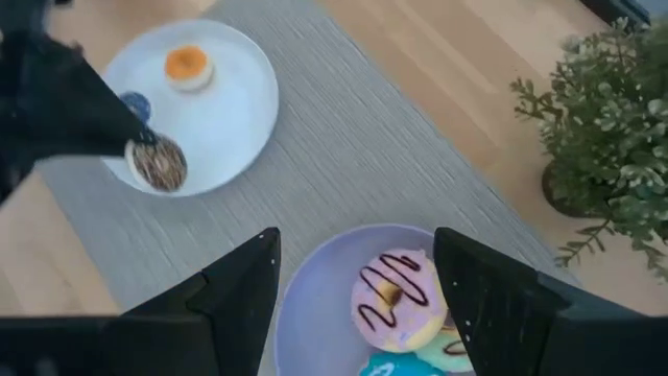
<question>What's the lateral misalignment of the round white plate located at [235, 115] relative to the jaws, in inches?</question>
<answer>Close to 4.6 in left.</answer>
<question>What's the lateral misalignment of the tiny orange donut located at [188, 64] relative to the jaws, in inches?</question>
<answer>Close to 6.5 in left.</answer>
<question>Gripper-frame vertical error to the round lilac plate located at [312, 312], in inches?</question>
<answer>In the gripper's own frame, the vertical correction needed to align with the round lilac plate located at [312, 312] is 6.5 in down.</answer>
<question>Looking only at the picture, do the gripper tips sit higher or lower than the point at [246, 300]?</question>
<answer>In the picture, the gripper tips appear higher than the point at [246, 300].</answer>
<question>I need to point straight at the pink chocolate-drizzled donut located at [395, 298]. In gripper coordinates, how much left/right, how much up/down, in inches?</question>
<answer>Move the gripper 1.5 in right and 4.8 in down.</answer>
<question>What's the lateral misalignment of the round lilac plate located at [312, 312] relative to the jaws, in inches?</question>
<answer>Close to 1.2 in left.</answer>
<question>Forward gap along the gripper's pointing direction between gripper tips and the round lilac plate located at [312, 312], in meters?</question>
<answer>0.162 m from the fingertips.</answer>
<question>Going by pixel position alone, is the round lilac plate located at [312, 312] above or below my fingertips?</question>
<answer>The round lilac plate located at [312, 312] appears below the fingertips in the picture.</answer>
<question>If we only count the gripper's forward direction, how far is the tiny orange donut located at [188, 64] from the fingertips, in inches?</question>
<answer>Around 11.4 in forward.</answer>
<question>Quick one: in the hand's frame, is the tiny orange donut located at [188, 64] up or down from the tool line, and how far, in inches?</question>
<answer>The gripper's vertical error to the tiny orange donut located at [188, 64], expressed in its own frame, is 2.1 in up.</answer>
